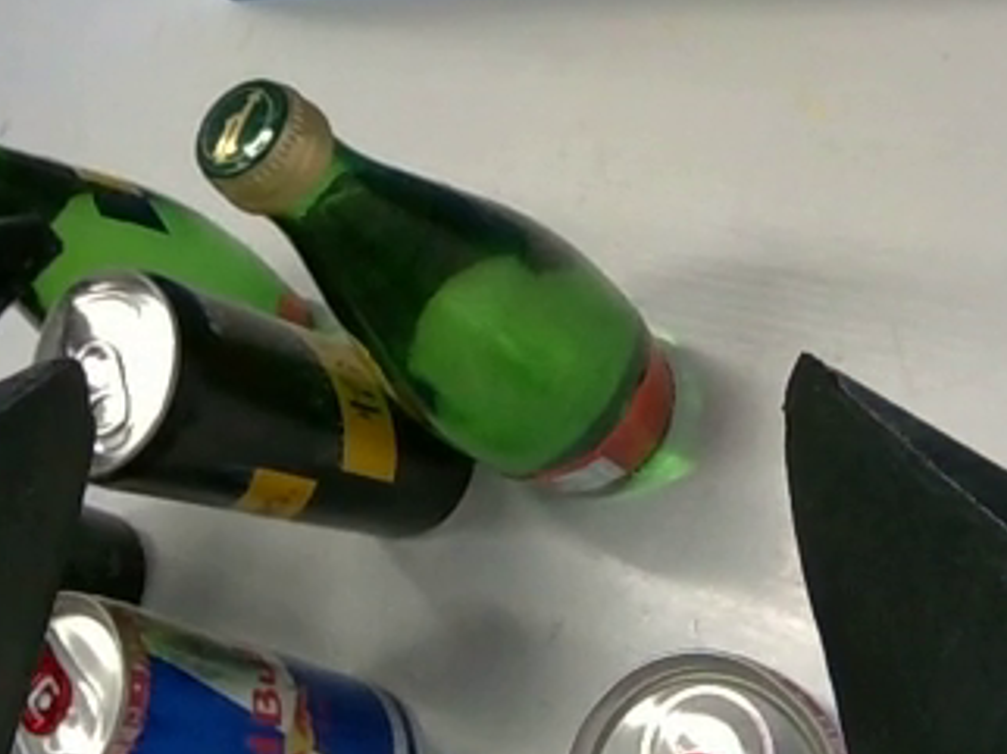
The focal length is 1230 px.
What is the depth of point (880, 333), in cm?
37.0
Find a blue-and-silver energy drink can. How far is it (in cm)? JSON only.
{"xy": [161, 730], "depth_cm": 29.1}
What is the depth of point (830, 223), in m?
0.394
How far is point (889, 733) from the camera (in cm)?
10.9
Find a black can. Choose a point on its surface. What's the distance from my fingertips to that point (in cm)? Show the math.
Where the fingertips would meet: pixel (431, 390), depth ≈ 14.9 cm
Black can: pixel (232, 408), depth ≈ 31.4 cm
Forward = object depth - fingertip depth = 31.4 - 14.9 = 16.5 cm
Right of the fingertips ≈ -5.7 cm
Down from the fingertips ≈ 2.5 cm
Distance = √(forward² + right² + down²) = √(16.5² + (-5.7)² + 2.5²) = 17.6 cm
